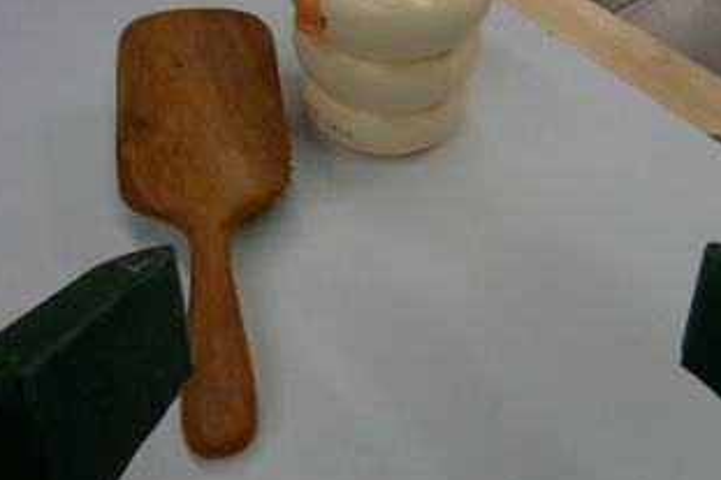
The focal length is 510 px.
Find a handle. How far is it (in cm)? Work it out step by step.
Pixel: (219, 393)
Edge pixels: (219, 230), (219, 455)
Apparent span = 455 − 230 = 225 px
Actual span ≈ 9.8 cm
Depth = focal length × actual span ÷ apparent span = 510 × 9.8 ÷ 225 = 22.2 cm
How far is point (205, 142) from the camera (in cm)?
24.1
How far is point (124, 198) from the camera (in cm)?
23.6
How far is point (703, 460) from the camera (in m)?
0.225
